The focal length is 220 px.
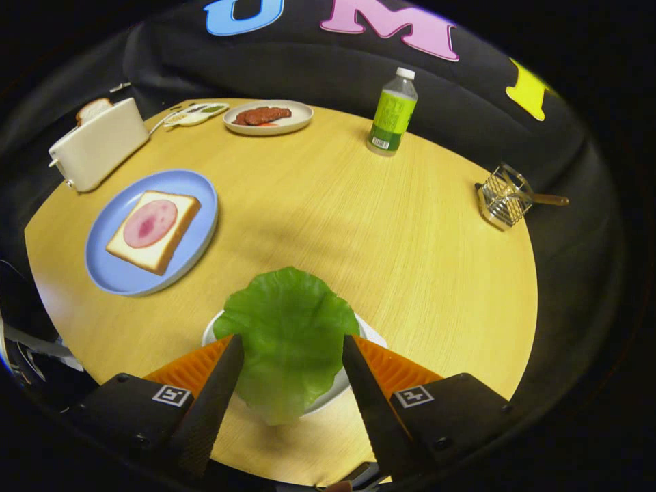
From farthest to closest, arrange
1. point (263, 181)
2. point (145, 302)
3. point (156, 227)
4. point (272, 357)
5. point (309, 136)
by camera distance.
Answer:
point (309, 136)
point (263, 181)
point (156, 227)
point (145, 302)
point (272, 357)

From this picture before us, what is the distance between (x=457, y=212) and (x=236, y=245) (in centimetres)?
35.7

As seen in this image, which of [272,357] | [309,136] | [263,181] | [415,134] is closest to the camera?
[272,357]

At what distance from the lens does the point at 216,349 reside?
11.4cm

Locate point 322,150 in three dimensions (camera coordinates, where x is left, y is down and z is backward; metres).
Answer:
(0.006, -0.205, -0.386)

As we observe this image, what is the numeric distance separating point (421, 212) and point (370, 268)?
0.150m

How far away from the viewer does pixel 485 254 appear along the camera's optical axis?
298 millimetres

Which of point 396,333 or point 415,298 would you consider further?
point 415,298

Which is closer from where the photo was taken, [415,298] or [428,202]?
[415,298]

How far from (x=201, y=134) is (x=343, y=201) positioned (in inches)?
15.15

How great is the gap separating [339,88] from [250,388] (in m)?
0.754

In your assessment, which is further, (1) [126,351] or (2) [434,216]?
(2) [434,216]

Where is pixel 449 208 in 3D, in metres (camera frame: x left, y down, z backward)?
(-0.214, -0.075, -0.345)

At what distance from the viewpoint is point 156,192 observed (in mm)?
243

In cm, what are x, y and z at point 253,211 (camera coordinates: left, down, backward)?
(9.7, -5.3, -28.3)

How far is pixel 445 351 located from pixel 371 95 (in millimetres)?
688

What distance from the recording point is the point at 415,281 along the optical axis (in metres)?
0.252

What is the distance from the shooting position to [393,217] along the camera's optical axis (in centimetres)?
30.8

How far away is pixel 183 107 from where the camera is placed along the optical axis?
20.86 inches

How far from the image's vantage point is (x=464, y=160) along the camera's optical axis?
0.481 m

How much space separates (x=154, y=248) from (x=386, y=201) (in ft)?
1.053

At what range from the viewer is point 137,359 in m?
0.145

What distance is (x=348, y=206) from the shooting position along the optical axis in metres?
0.309
